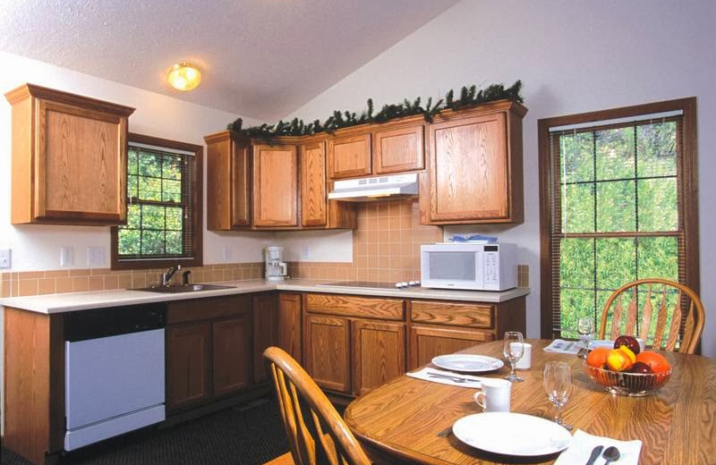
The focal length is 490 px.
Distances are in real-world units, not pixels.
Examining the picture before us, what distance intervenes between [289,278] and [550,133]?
253 centimetres

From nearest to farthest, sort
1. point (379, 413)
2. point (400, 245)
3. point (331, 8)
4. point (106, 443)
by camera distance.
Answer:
point (379, 413), point (106, 443), point (331, 8), point (400, 245)

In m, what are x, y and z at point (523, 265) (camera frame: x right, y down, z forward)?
(1.15, 0.23, 3.40)

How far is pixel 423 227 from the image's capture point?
380 cm

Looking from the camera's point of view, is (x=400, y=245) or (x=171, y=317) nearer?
(x=171, y=317)

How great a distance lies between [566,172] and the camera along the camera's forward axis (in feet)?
10.8

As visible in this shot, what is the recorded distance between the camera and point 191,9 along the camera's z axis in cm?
299

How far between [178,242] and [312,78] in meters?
1.76

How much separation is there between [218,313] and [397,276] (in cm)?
142

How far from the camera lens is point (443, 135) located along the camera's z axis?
337cm

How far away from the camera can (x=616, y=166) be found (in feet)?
10.2

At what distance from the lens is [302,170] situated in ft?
13.3

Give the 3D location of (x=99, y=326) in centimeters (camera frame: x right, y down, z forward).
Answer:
(-142, 52, 269)

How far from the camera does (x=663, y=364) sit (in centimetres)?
134

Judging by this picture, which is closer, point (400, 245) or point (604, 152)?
point (604, 152)

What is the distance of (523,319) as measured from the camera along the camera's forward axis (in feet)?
10.9

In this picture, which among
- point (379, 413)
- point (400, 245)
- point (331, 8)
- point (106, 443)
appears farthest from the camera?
point (400, 245)

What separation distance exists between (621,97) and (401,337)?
207 cm

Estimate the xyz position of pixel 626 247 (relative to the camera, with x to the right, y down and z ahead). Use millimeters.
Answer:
(1696, 93, 3096)

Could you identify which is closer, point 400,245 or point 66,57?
point 66,57

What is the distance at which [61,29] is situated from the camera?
2889 mm

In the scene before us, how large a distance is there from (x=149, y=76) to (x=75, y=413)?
228 cm

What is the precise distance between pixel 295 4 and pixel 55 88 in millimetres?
1613
